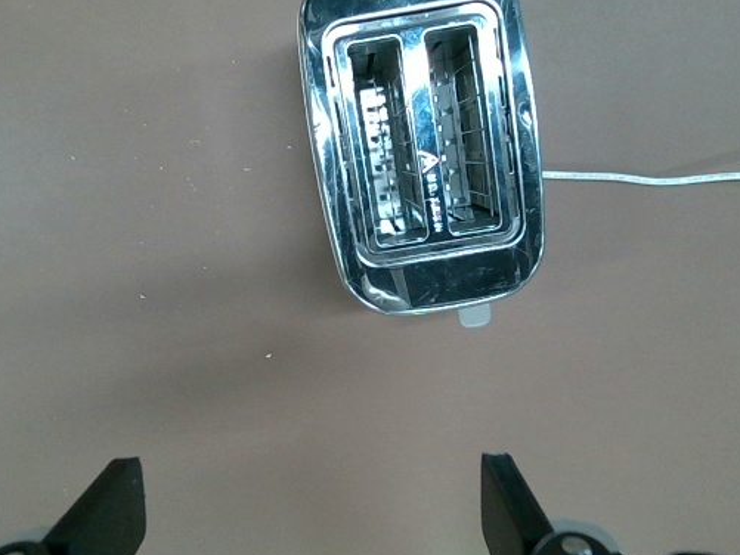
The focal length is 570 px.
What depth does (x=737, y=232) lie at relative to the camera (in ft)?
1.95

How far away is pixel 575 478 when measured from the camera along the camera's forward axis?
64.5 centimetres

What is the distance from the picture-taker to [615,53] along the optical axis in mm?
553

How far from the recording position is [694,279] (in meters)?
0.60

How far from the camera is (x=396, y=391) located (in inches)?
24.39

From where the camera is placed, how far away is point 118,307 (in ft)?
1.93

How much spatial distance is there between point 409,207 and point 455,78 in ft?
0.35

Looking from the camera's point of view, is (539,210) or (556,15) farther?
(556,15)

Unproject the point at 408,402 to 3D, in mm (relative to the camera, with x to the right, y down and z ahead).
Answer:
(41, 134, 622)

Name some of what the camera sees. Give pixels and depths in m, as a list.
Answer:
- toaster (424, 124): 0.385 m

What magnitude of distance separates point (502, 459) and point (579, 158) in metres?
0.49

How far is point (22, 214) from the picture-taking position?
22.27 inches

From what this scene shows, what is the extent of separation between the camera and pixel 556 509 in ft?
2.14

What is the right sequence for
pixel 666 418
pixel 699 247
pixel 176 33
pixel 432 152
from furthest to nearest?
pixel 666 418
pixel 699 247
pixel 176 33
pixel 432 152

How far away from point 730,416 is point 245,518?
1.784ft

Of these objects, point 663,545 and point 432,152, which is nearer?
point 432,152

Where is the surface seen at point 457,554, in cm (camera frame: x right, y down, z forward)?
(9.8, 31.4, 66.0)

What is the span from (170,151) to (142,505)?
1.532 feet
